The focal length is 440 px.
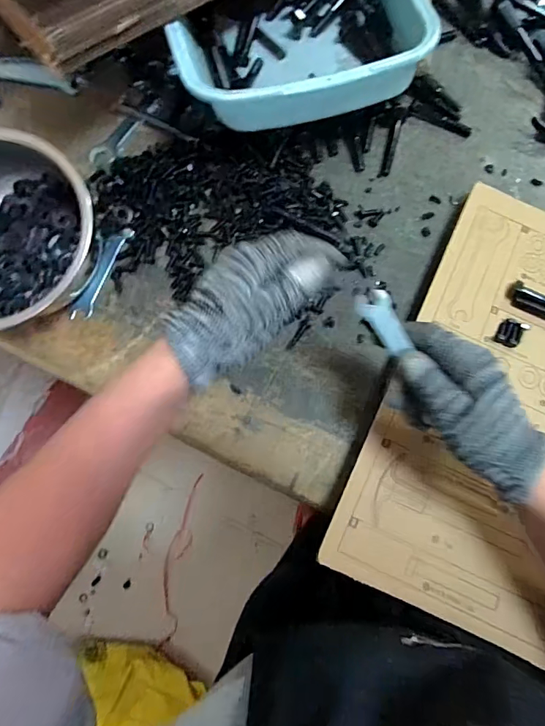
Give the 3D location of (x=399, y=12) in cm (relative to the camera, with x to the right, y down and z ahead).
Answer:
(12.9, -35.5, 39.3)

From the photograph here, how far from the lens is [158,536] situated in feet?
3.752

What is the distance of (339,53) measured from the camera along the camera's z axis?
17.01 inches

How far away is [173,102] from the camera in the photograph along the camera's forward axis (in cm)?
49.1

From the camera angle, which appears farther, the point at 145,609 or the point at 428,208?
the point at 145,609

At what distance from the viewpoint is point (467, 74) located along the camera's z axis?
0.460 meters

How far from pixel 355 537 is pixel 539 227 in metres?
0.337

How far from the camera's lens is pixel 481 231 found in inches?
15.40

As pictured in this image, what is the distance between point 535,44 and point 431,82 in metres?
0.137

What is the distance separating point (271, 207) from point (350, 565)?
1.103 feet

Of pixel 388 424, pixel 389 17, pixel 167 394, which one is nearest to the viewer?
pixel 167 394

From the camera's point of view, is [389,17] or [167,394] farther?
[389,17]

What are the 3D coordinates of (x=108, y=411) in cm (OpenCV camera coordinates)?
(-9.3, 2.6, 29.2)

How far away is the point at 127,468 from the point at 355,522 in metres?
0.176

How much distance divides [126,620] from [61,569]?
0.948m

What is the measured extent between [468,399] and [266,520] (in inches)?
36.98

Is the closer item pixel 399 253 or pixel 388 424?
pixel 388 424

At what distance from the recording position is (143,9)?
0.379 meters

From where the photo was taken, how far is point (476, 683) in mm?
248

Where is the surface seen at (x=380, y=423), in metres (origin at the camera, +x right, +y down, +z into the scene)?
(0.097, 0.049, 0.369)

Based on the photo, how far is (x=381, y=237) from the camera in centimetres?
43.2

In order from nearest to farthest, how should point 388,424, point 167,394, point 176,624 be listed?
point 167,394
point 388,424
point 176,624

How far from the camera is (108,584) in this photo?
3.737 feet
